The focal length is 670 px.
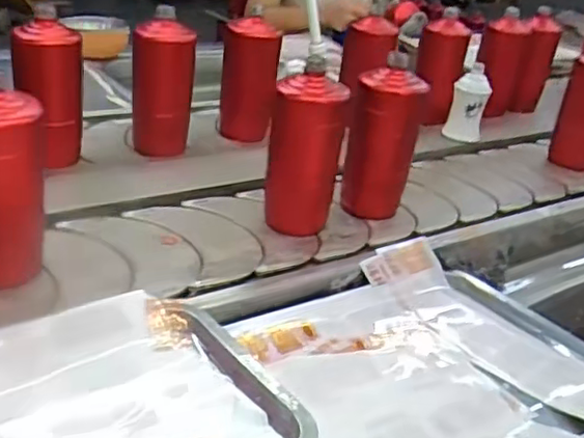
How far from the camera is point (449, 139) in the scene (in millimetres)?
1078

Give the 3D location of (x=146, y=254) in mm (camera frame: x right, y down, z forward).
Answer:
(-150, 37, 687)

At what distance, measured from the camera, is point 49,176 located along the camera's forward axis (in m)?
0.819

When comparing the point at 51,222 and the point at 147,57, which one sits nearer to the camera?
the point at 51,222

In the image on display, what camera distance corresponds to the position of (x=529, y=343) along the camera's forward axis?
0.644 metres

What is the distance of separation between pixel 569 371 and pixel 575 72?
58.7 cm

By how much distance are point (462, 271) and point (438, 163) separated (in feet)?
1.147

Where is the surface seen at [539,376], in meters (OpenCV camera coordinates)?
(0.219, 0.139, 0.602)

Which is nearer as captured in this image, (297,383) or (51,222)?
(297,383)

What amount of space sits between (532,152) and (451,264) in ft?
1.490

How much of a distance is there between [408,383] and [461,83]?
0.616m

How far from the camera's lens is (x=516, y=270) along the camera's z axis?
0.899m

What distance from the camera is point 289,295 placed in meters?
0.658

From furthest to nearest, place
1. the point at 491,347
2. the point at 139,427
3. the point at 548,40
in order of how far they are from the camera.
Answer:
1. the point at 548,40
2. the point at 491,347
3. the point at 139,427

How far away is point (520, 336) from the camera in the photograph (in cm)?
65.2

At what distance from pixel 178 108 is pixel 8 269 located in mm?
371

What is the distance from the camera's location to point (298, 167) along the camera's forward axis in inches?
29.00

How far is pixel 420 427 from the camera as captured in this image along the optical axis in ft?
1.744

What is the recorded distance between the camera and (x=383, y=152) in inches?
31.02

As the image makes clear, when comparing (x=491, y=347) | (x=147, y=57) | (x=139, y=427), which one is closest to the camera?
(x=139, y=427)

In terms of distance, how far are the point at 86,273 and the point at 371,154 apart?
0.355 metres

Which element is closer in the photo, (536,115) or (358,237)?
(358,237)

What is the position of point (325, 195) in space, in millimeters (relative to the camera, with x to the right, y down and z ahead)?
(37, -26, 760)
